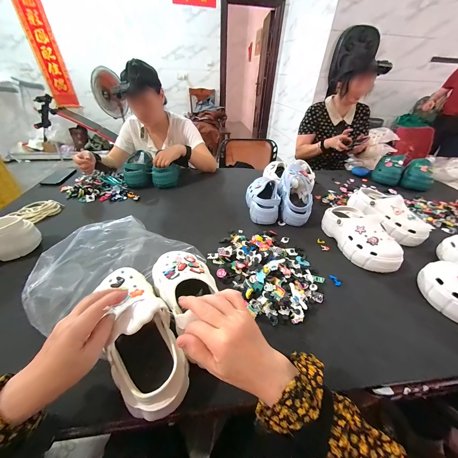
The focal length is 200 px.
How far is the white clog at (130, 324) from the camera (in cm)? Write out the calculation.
Edge pixels: (115, 269), (167, 416)
True size: about 26.1 cm
Size in pixels = sqrt((167 - 115)^2 + (416 - 269)^2) = 156 px
Distance = focal length * true size / size in pixels = 200 * 26.1 / 156 = 33.5 cm
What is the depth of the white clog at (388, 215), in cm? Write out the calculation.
Edge pixels: (358, 189), (426, 239)
True size: about 28.9 cm
Size in pixels = sqrt((426 - 358)^2 + (239 - 189)^2) = 84 px
Distance = focal length * true size / size in pixels = 200 * 28.9 / 84 = 68.8 cm
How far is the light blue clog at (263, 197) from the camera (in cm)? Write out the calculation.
Edge pixels: (263, 176), (263, 225)
True size: about 17.8 cm
Size in pixels = 225 - 176 = 49 px
Distance = focal length * true size / size in pixels = 200 * 17.8 / 49 = 72.7 cm
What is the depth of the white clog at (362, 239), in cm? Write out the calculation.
Edge pixels: (334, 207), (391, 272)
True size: about 25.8 cm
Size in pixels = sqrt((391 - 334)^2 + (272 - 207)^2) = 86 px
Distance = focal length * true size / size in pixels = 200 * 25.8 / 86 = 60.0 cm
